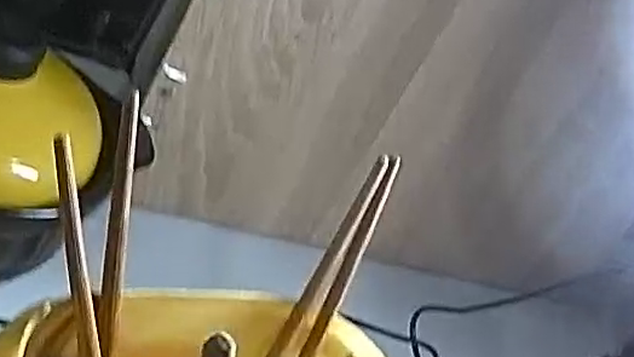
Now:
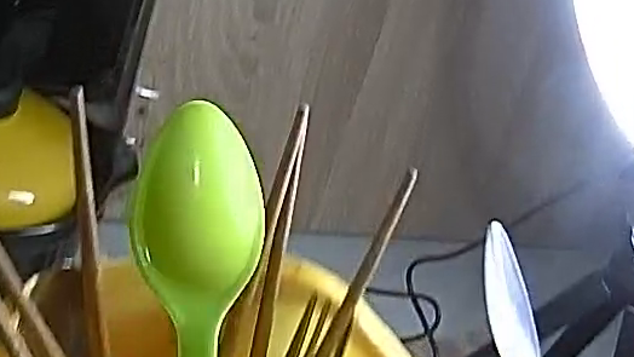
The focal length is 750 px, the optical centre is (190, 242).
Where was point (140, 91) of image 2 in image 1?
[168, 71]
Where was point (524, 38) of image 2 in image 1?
[563, 88]
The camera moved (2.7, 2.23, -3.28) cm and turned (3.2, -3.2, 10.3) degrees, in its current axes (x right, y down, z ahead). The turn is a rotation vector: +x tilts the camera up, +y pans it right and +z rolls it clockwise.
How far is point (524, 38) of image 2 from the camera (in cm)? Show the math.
Match in image 1: (563, 88)
Lens distortion: too large to triangulate
Depth ≈ 56.6 cm
